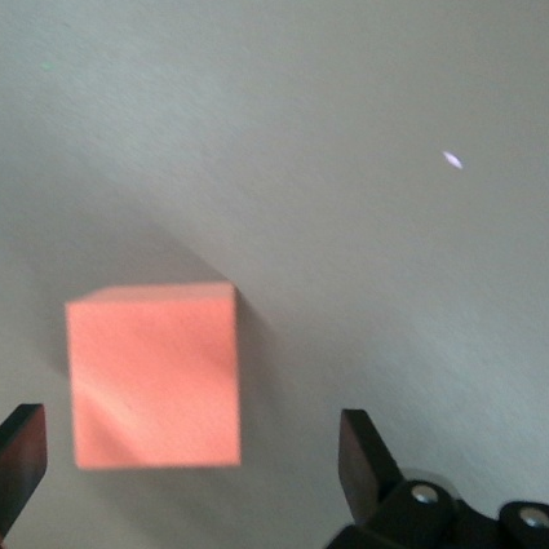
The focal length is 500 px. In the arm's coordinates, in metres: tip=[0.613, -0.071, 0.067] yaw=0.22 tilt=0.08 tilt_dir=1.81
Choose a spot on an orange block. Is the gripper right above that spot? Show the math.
Orange block: pixel (153, 358)
Spot straight below the gripper: (195, 420)
Gap right in the picture ≈ -0.015 m
Gap up in the picture ≈ 0.022 m
Picture right, in the arm's axes = (cos(yaw), sin(yaw)) = (cos(0.22), sin(0.22)) = (0.976, 0.218)
Picture up, in the arm's axes = (-sin(yaw), cos(yaw)) = (-0.218, 0.976)
Move = gap right · picture right + gap up · picture up = -0.015 · (0.976, 0.218) + 0.022 · (-0.218, 0.976) = (-0.019, 0.018) m
Goal = tip + move = (0.613, -0.071) + (-0.019, 0.018) = (0.594, -0.053) m
Distance to move = √((-0.019)² + 0.018²) = 0.026 m
Lined up (within 0.02 m)? 0.026 ≥ 0.02, so no
